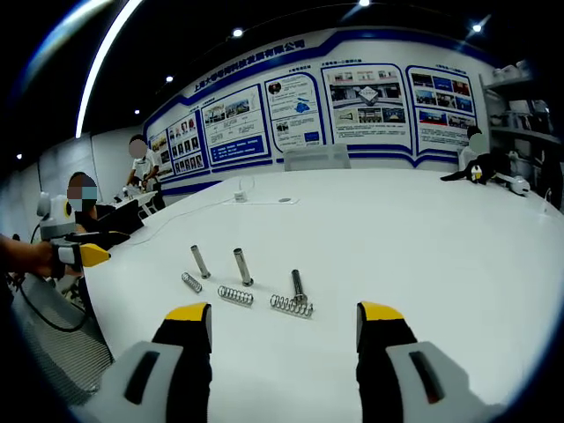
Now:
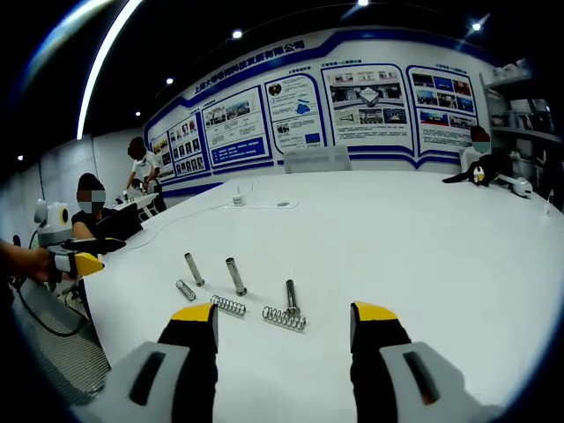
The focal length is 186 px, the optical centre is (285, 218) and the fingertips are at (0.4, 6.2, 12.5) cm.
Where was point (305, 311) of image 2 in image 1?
[312, 298]
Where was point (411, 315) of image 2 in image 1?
[412, 311]
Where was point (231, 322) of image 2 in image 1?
[238, 312]
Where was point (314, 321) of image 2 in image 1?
[320, 308]
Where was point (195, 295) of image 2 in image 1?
[201, 287]
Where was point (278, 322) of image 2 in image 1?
[286, 310]
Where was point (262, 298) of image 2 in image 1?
[268, 287]
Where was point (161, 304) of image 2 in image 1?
[164, 299]
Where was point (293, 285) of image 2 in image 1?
[298, 275]
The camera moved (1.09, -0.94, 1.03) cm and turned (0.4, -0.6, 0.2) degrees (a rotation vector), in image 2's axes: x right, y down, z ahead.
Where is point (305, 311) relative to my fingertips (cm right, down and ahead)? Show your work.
In image 1: (312, 298)
Lens distortion: too large to triangulate
Depth by eye ≈ 20.2 cm
Right of the camera ≈ 2.4 cm
Down from the camera ≈ 11.2 cm
Offset = (right, down, depth) − fingertips = (2.4, 11.2, 20.2) − (0.4, 6.2, 12.5) = (2.0, 5.0, 7.7) cm
Is that point where the fingertips would close? no
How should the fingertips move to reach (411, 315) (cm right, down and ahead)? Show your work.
In image 1: (412, 311)
Lens distortion: too large to triangulate
Depth by eye ≈ 15.5 cm
Right of the camera ≈ 14.4 cm
Down from the camera ≈ 11.1 cm
Offset = (right, down, depth) − fingertips = (14.4, 11.1, 15.5) − (0.4, 6.2, 12.5) = (14.0, 4.9, 3.0) cm
Is that point where the fingertips would close? no
